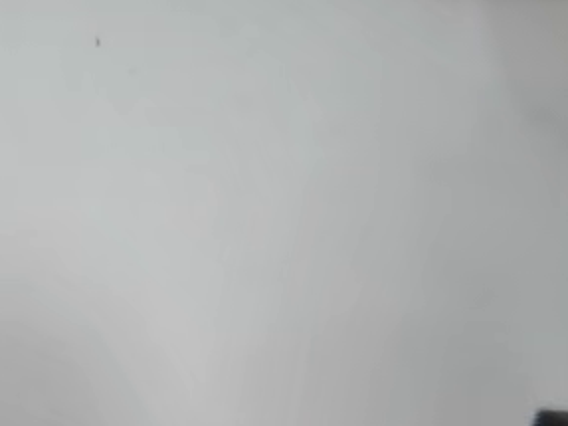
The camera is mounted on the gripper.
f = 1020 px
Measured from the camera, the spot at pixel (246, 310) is 32.6 cm away.
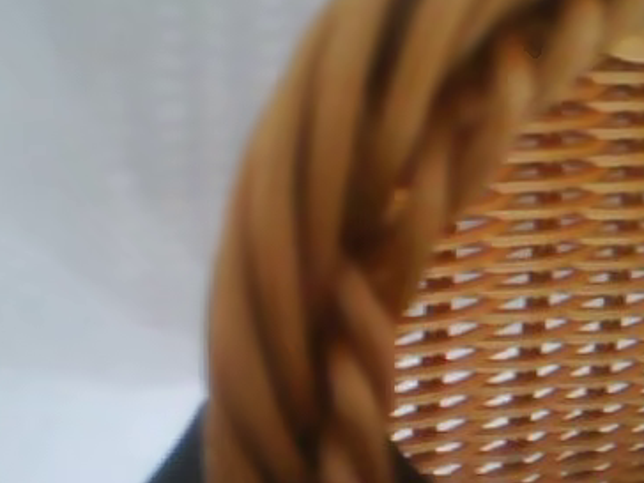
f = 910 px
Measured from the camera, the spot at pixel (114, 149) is 21.2 cm away.
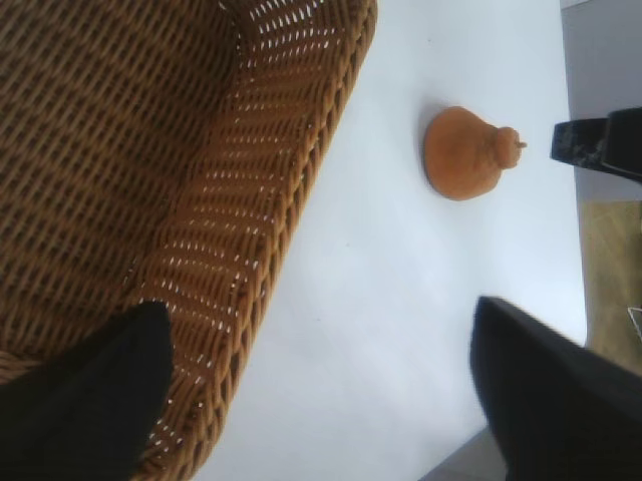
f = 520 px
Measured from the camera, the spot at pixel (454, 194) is 46.8 cm away.
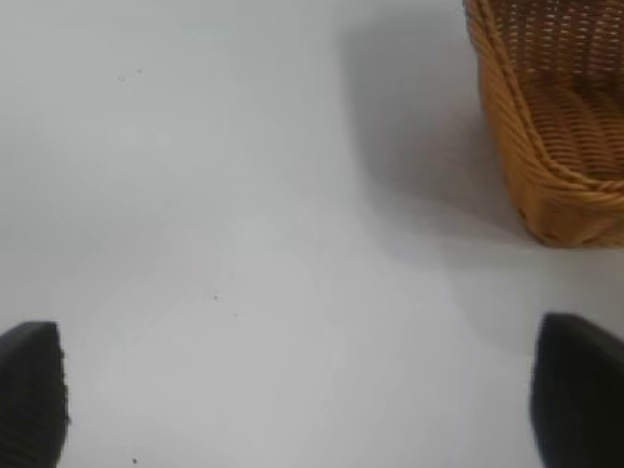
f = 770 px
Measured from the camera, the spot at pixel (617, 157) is 48.7 cm away.
